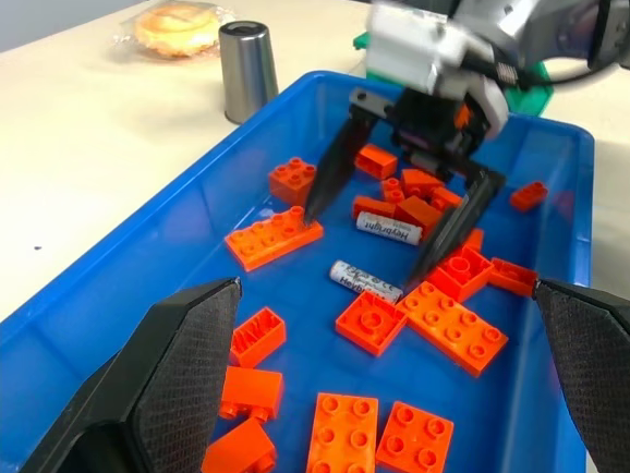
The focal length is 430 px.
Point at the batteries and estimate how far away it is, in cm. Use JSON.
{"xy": [366, 279], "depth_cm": 26.4}
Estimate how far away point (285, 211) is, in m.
0.305
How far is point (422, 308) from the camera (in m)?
0.249
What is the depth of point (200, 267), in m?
0.272
